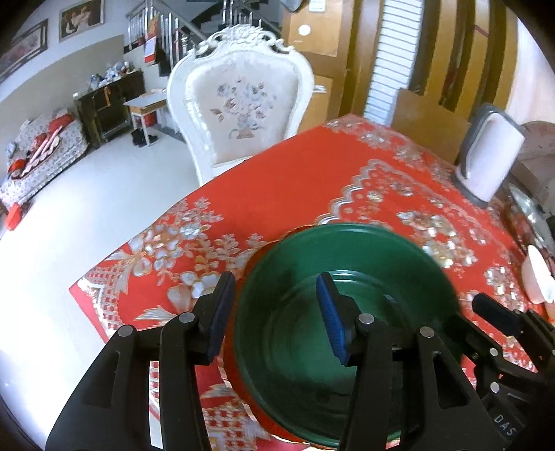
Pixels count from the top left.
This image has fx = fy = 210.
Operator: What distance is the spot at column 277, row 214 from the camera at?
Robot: 27.3 cm
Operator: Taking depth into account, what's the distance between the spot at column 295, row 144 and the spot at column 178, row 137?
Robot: 202.7 cm
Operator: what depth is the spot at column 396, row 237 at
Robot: 16.4 cm
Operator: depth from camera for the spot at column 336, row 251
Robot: 18.2 cm
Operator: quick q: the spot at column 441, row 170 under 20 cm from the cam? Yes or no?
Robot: no
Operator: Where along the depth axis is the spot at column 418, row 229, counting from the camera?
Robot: 27.2 cm
